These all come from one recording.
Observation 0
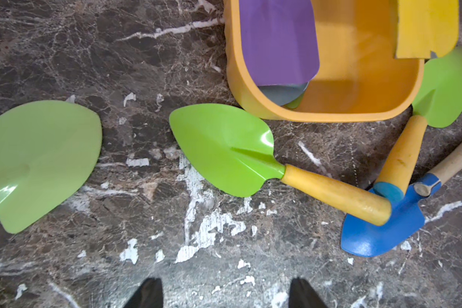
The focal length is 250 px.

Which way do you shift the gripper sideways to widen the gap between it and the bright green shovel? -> right
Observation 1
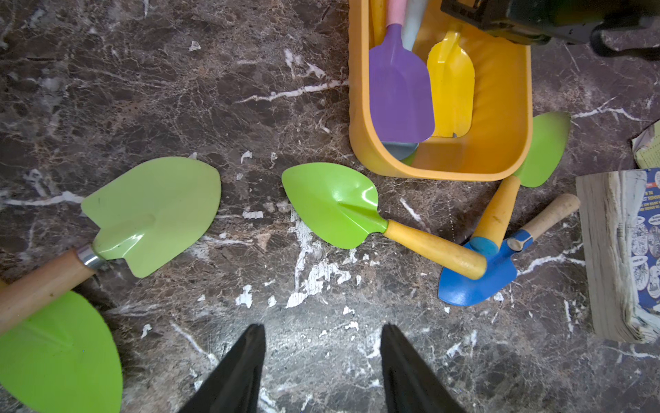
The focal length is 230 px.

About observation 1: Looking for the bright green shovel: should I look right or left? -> left
